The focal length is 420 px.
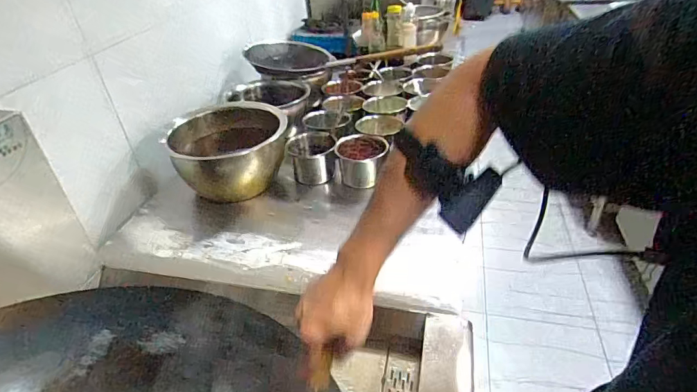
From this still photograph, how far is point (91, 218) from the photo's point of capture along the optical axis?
35.30 inches

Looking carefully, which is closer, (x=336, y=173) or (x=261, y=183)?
(x=261, y=183)

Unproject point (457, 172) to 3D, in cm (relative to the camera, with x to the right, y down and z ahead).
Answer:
(10.5, -2.2, 40.7)

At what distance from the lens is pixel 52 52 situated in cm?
89.3

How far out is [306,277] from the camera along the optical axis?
2.662ft

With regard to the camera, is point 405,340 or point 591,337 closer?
point 405,340

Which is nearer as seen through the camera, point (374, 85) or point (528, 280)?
point (374, 85)

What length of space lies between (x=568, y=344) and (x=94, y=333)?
1.488 meters

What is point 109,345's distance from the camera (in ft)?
2.028

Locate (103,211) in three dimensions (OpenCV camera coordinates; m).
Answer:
(-0.552, 0.035, 0.929)

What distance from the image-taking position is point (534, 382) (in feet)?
4.555

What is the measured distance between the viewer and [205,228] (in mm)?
986

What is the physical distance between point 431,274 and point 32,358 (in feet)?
4.600

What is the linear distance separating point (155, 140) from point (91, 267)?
14.68 inches

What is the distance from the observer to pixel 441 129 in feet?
1.303

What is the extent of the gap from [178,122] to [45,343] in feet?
1.999

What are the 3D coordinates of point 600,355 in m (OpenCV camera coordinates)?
(0.862, 0.546, 1.448)

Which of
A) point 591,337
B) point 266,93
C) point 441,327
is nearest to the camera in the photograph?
point 441,327

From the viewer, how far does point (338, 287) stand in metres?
0.426

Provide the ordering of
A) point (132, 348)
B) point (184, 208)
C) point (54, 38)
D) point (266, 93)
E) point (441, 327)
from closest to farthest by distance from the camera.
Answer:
point (132, 348), point (441, 327), point (54, 38), point (184, 208), point (266, 93)

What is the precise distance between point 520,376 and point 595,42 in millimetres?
1333

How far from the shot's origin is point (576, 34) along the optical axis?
34.5cm

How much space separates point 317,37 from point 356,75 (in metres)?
0.546
